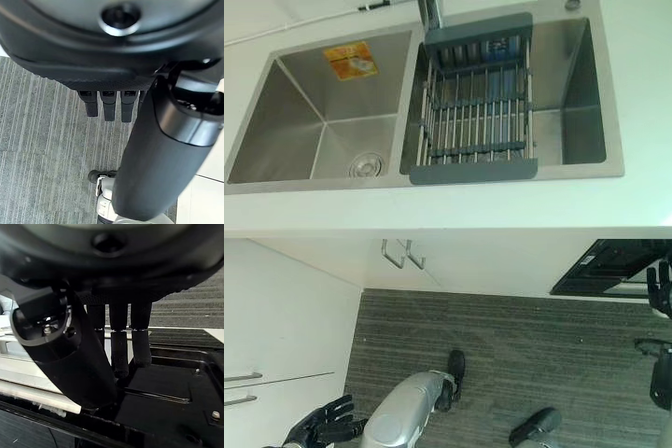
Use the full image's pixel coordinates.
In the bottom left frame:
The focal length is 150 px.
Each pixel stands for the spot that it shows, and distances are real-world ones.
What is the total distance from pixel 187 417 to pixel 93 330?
0.10m

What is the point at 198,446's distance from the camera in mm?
90

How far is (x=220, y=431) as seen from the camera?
0.10 meters

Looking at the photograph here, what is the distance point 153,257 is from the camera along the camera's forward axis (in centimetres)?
4.9

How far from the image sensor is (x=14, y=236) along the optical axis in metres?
0.04

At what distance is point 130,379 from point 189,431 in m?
0.07

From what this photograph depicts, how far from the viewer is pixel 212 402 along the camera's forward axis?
5.26 inches

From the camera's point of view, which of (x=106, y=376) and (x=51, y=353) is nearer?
(x=51, y=353)

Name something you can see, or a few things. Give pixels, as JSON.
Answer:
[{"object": "pale metal bar", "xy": [7, 368]}]

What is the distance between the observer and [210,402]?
134 mm

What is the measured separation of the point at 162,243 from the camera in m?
0.05

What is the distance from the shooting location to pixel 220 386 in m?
0.16

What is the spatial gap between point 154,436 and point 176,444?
13 mm

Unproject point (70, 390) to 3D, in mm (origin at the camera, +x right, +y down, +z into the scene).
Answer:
(-22, 29, 78)

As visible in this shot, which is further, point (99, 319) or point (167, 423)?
point (99, 319)

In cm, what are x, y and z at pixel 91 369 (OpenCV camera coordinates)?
(-1.1, 1.7, 7.5)

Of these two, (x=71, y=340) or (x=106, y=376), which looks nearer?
(x=71, y=340)
